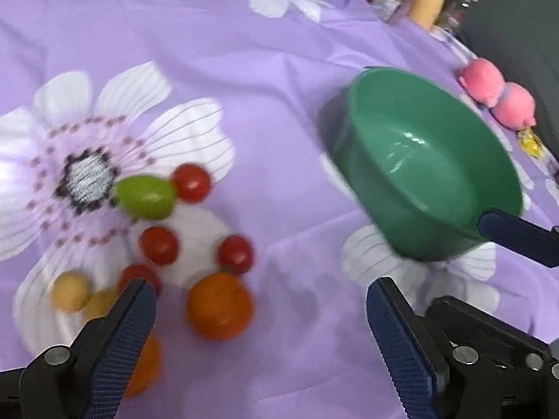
width of the green fruit at x=147, y=196 in scene (inches) = 1.2
which farther the green plastic bowl at x=425, y=167 vs the green fruit at x=147, y=196 = green plastic bowl
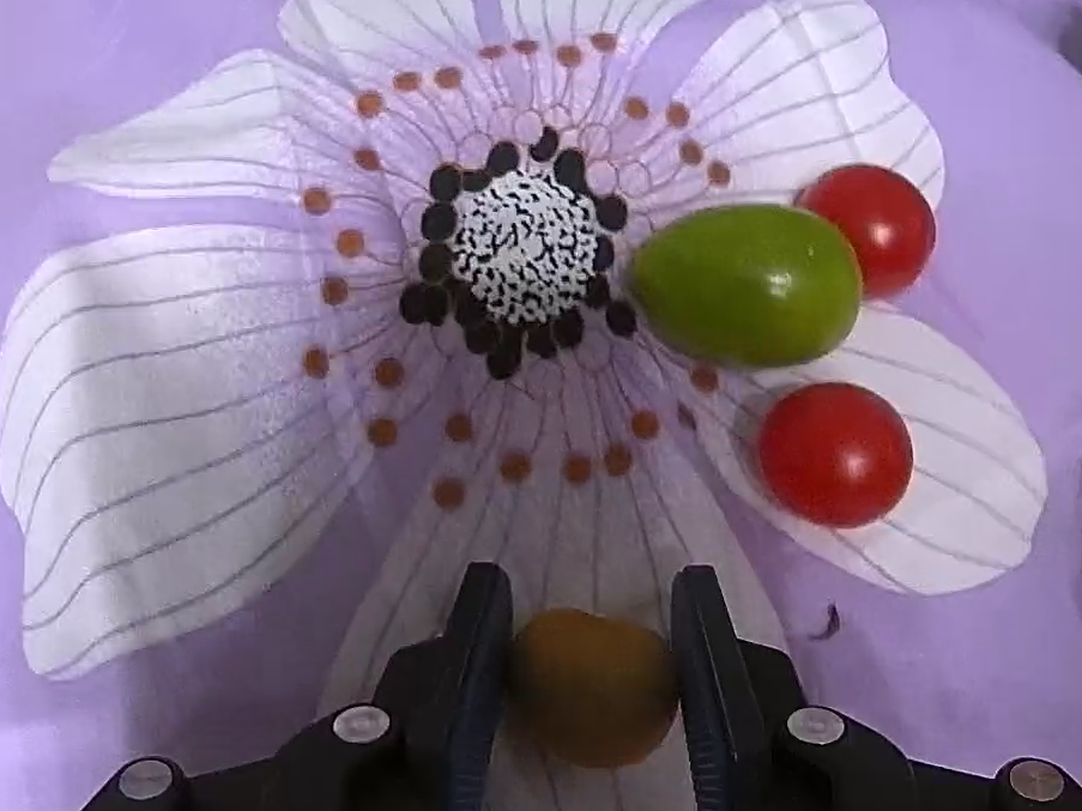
width of the green mango-like fruit at x=743, y=282 in scene (inches) = 1.2
which farther the brown fruit at x=591, y=687 vs the green mango-like fruit at x=743, y=282 = green mango-like fruit
